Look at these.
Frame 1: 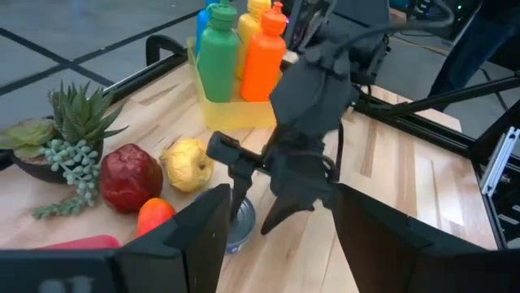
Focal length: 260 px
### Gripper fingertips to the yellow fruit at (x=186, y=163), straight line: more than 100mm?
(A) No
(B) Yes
(B)

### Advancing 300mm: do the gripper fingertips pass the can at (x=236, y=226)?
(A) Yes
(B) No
(A)

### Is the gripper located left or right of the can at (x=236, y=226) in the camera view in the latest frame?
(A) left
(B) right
(B)

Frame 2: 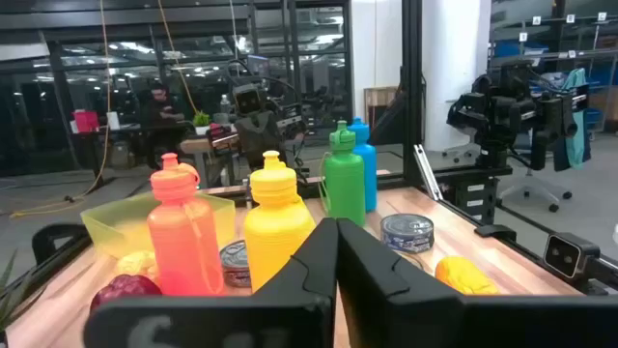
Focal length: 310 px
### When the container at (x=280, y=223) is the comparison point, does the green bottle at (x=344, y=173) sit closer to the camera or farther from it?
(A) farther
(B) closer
(A)

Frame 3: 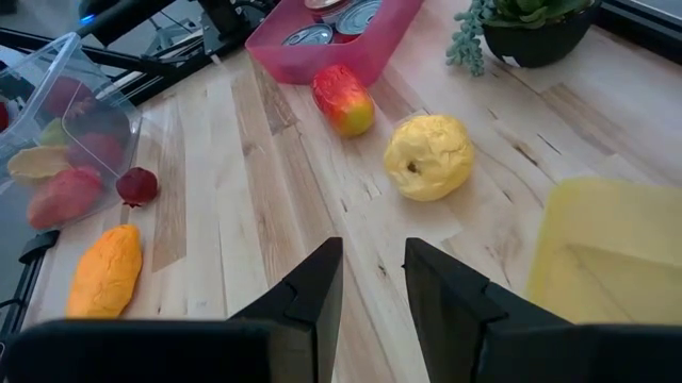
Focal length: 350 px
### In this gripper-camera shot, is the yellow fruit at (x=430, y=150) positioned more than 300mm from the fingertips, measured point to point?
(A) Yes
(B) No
(B)

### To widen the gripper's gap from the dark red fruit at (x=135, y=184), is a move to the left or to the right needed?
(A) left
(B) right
(B)

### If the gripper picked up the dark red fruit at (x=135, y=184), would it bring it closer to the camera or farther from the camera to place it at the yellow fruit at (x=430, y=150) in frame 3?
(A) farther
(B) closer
(B)

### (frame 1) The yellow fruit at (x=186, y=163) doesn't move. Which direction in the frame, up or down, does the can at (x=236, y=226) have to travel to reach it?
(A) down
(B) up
(B)

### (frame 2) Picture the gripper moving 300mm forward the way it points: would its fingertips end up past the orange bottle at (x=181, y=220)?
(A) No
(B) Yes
(B)

